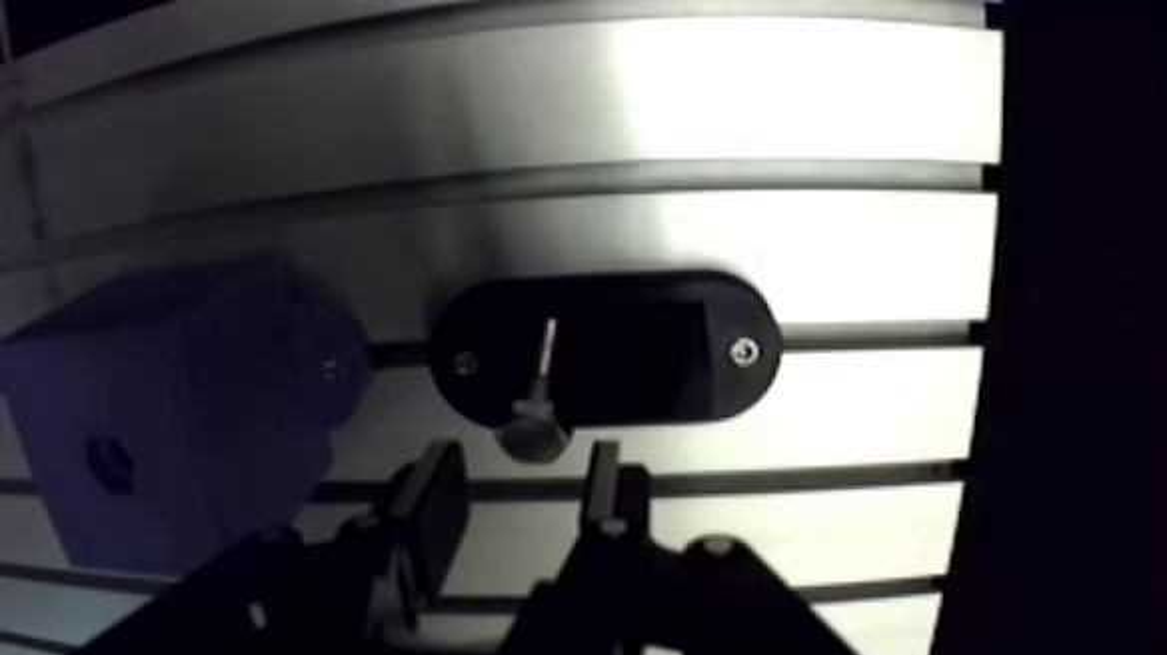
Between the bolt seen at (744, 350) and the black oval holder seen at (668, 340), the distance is 1 inch.
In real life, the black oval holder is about 4 inches long.
